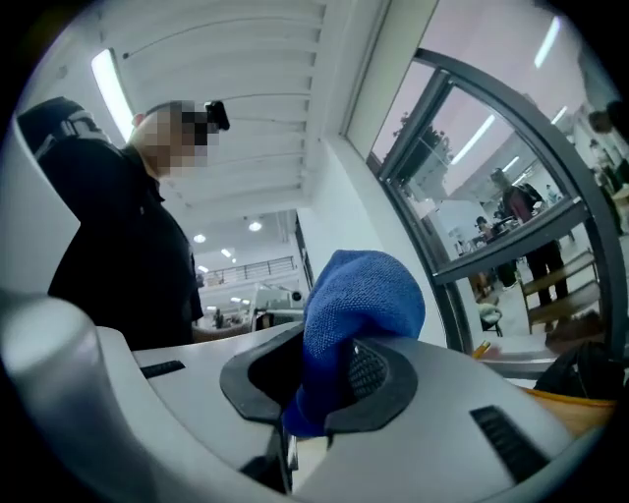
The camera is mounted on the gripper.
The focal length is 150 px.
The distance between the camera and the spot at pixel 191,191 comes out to 5ft.
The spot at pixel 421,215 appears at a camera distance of 3ft.
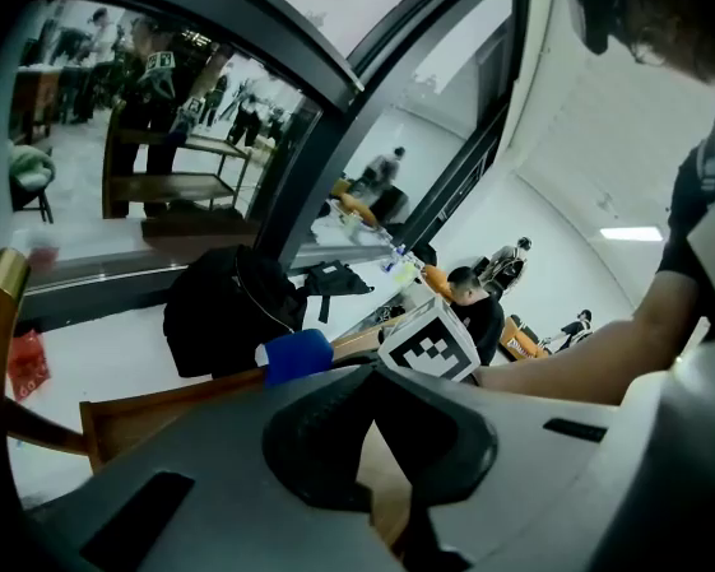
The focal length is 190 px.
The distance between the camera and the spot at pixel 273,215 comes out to 2ft.
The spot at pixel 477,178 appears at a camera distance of 7ft.
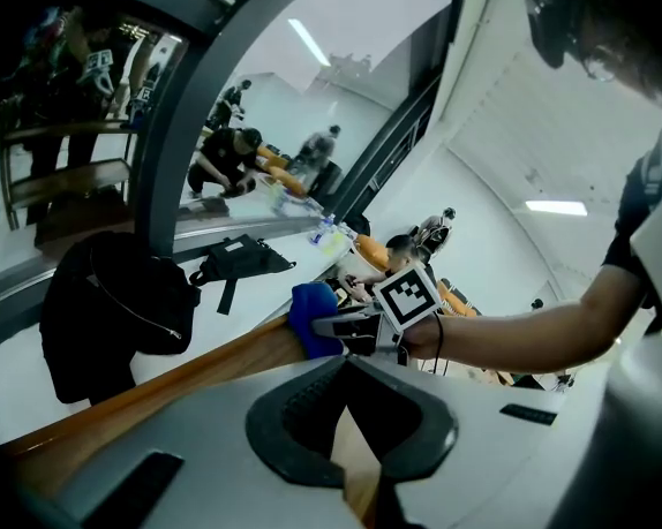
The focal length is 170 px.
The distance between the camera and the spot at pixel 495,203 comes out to 8ft.
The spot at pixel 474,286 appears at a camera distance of 10ft.
